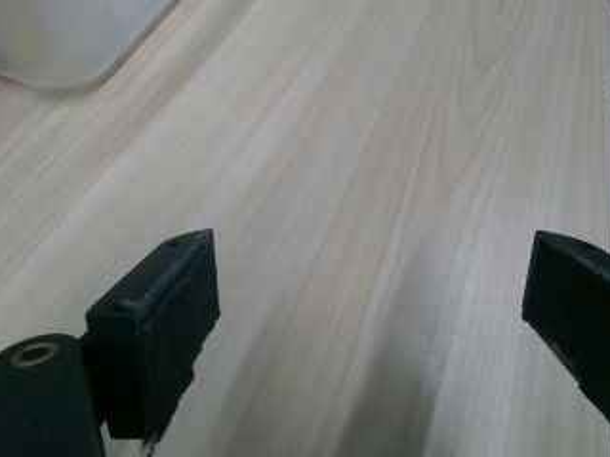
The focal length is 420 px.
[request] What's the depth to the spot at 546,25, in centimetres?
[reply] 22.5 cm or so.
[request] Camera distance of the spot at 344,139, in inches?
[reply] I'd estimate 6.7 in.
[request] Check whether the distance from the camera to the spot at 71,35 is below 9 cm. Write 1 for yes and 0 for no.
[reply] 0
